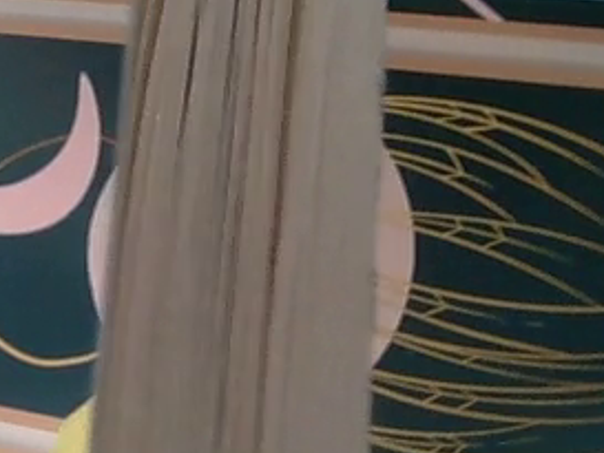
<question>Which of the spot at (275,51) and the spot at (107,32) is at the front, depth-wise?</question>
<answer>The nearer to the camera, of the spot at (275,51) and the spot at (107,32), is the spot at (275,51).</answer>
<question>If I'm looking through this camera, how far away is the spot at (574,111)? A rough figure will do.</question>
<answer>In this image, the depth of the spot at (574,111) is roughly 0.67 metres.</answer>
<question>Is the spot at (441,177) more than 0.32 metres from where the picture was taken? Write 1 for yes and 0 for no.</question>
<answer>1</answer>
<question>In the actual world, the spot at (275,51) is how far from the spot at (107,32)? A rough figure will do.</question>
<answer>The spot at (107,32) lies at a distance from the spot at (275,51) of about 0.68 metres.</answer>
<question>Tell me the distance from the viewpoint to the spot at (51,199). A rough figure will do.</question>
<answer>The z-distance from the camera to the spot at (51,199) is 0.68 metres.</answer>
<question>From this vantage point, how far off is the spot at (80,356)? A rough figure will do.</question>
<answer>The depth of the spot at (80,356) is 0.65 metres.</answer>
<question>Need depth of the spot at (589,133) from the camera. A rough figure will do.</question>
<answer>The spot at (589,133) lies at roughly 0.67 metres from the camera.</answer>
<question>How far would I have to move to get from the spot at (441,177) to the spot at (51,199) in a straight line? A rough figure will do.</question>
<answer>The vector from the spot at (441,177) to the spot at (51,199) has a length of 0.30 metres.</answer>
